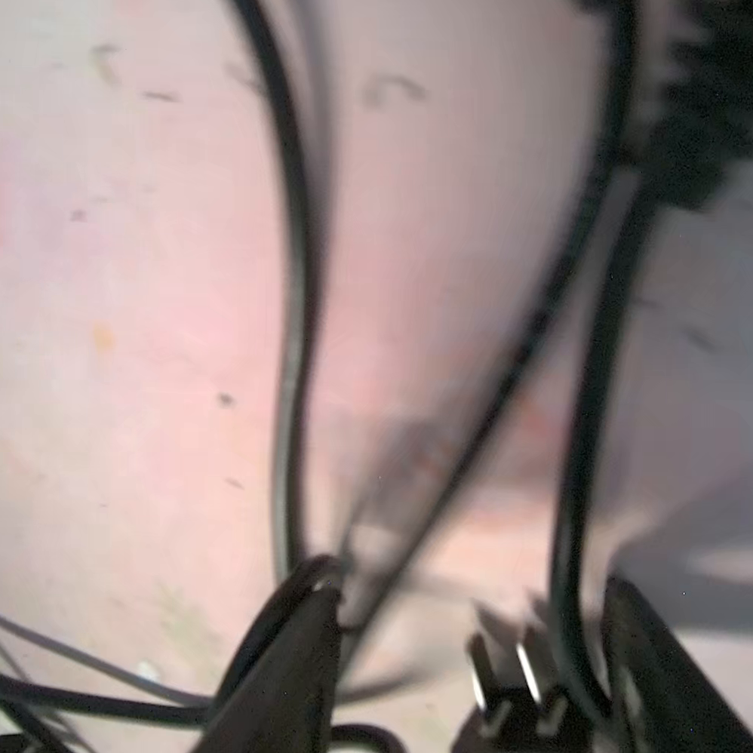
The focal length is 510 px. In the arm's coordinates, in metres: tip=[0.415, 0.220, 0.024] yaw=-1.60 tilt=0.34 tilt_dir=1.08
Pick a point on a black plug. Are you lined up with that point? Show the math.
Black plug: pixel (515, 689)
Where the gripper would land: (470, 568)
Gap right in the image ≈ 0.010 m
Gap up in the image ≈ -0.026 m
Image right, in the arm's axes = (cos(yaw), sin(yaw)) = (cos(-1.60), sin(-1.60)) = (-0.029, -1.000)
Image up, in the arm's axes = (-sin(yaw), cos(yaw)) = (1.000, -0.029)
Move = gap right × image right + gap up × image up = 0.010 × (-0.029, -1.000) + (-0.026) × (1.000, -0.029) = (-0.026, -0.009) m
Target = tip + move = (0.415, 0.220) + (-0.026, -0.009) = (0.389, 0.211) m
Length of the move = √((-0.026)² + (-0.009)²) = 0.028 m
Lined up (within 0.02 m)? 0.028 ≥ 0.02, so no
